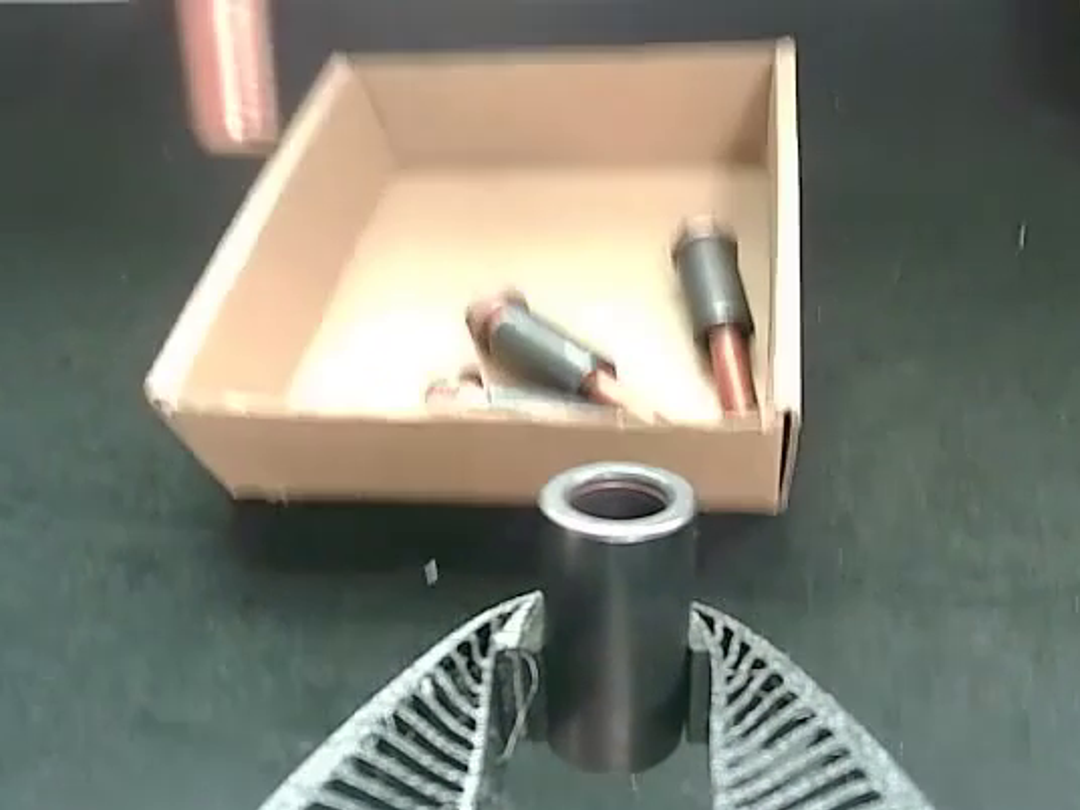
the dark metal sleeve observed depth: 110 millimeters
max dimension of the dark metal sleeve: 41 millimeters
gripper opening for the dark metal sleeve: 18 millimeters
